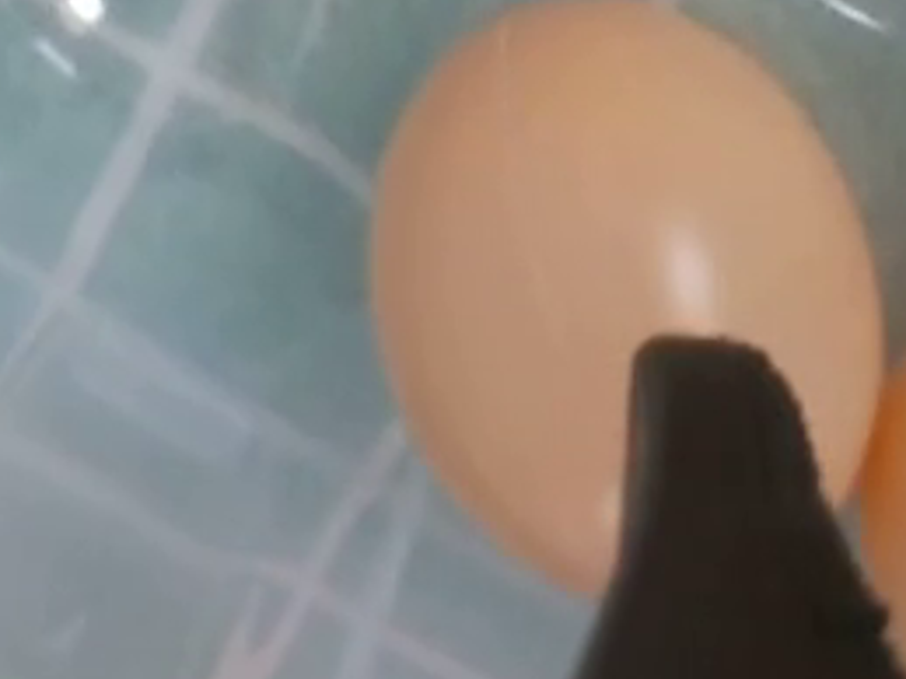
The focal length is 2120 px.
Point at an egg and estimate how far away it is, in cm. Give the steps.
Location: (596, 229)
Opposite edges: (384, 342), (845, 167)
Span in pixels = sqrt((845 - 384)^2 + (342 - 167)^2) = 493 px
Actual span: about 4.1 cm
Distance = focal length * actual span / span in pixels = 2120 * 4.1 / 493 = 17.6 cm
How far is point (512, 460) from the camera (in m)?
0.169
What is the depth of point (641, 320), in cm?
16.2
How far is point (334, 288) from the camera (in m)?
0.210
